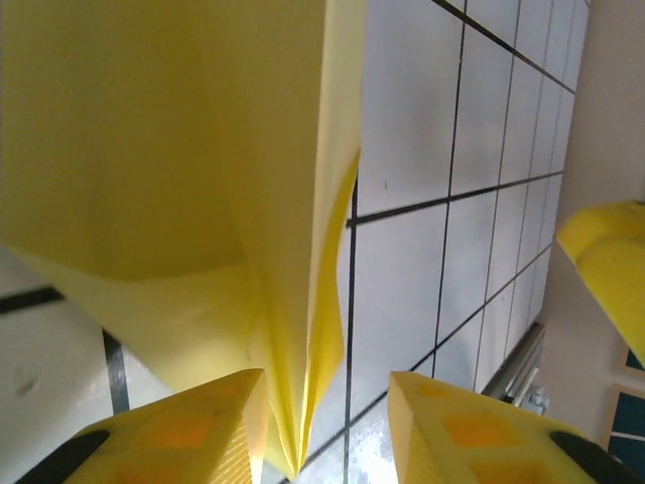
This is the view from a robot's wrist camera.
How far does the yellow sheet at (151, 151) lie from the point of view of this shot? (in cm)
It's 9.5 cm away.
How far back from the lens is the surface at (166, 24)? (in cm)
9.3 cm or so.
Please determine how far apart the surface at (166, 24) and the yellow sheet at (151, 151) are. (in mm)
The distance is about 30 mm.
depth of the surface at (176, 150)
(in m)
Its depth is about 0.100 m.
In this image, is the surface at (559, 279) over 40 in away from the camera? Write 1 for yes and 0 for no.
0
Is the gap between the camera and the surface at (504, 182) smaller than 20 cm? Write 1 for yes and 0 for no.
0
